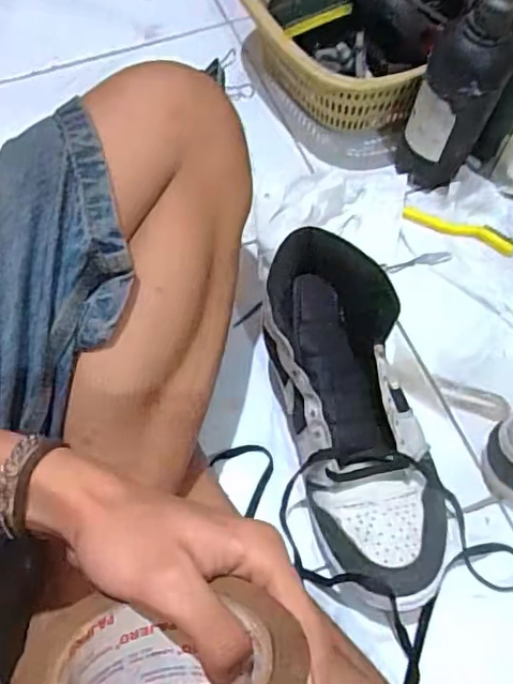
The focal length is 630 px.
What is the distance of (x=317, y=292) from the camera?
0.475 m

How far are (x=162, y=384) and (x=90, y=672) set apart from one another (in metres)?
0.196

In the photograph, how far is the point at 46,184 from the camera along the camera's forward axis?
15.40 inches

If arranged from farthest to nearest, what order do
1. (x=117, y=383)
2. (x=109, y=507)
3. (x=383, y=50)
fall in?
(x=383, y=50) > (x=117, y=383) > (x=109, y=507)

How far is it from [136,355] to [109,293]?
0.042 meters

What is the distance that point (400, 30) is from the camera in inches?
26.32

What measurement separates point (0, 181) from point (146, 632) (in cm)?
28.6

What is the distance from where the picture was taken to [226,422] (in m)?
0.517

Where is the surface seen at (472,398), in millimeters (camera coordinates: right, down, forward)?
(182, 49, 542)

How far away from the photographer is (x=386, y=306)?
46.1 cm

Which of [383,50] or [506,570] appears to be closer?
[506,570]

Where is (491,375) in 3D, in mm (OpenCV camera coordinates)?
(204, 30, 562)

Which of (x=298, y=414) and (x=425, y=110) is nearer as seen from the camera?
(x=298, y=414)

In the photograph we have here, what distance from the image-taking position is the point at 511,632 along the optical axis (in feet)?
1.482

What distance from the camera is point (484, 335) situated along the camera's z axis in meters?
0.568

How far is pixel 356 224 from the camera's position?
24.14 inches

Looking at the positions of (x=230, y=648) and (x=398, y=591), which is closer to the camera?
(x=230, y=648)

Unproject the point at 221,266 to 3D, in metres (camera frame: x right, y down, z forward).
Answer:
(-0.025, -0.052, 0.440)

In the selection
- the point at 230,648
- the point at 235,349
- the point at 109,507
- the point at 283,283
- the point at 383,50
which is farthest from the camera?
the point at 383,50

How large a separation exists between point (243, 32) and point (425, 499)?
0.571 metres

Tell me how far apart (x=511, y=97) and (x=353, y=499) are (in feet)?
1.254

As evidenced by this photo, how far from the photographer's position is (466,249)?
1.996ft

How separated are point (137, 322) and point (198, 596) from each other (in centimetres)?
20.0
